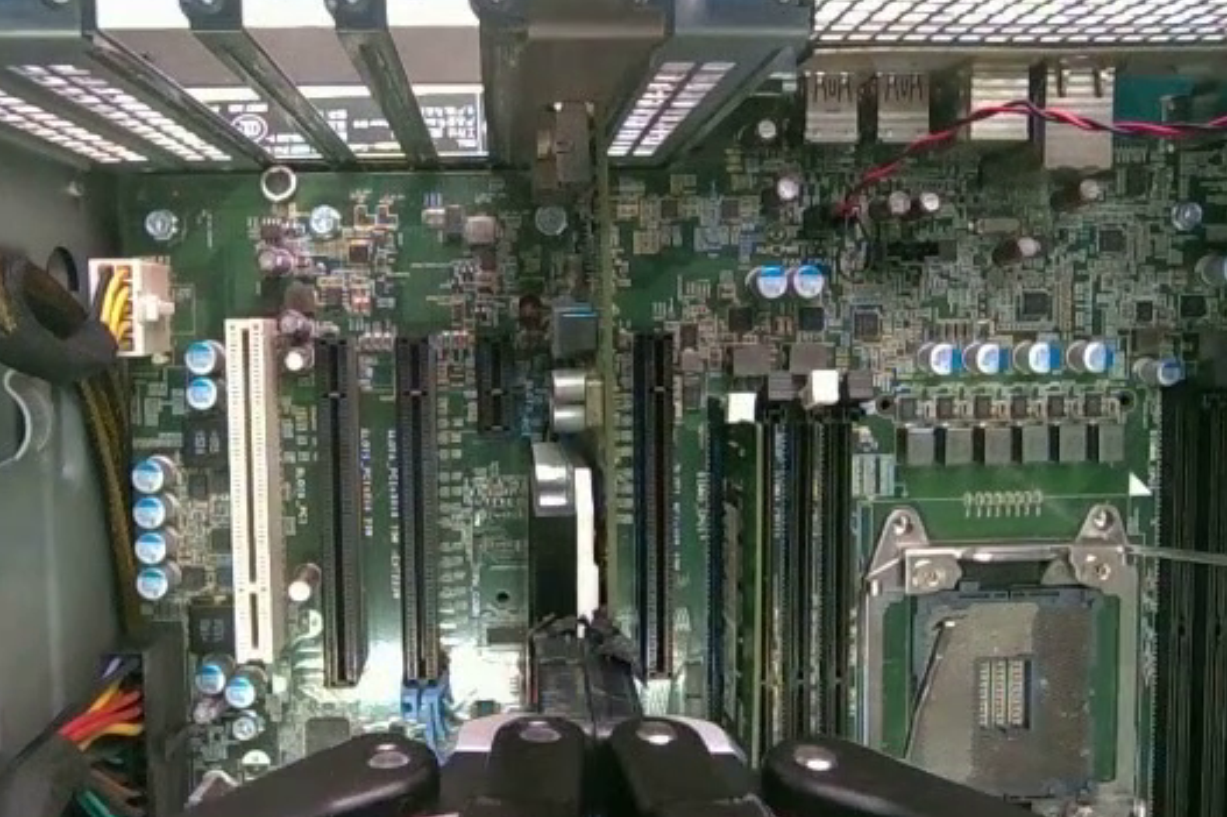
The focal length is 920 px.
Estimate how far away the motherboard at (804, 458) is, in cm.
24.6
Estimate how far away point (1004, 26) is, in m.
0.192
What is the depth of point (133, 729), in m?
0.214
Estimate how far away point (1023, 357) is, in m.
0.239
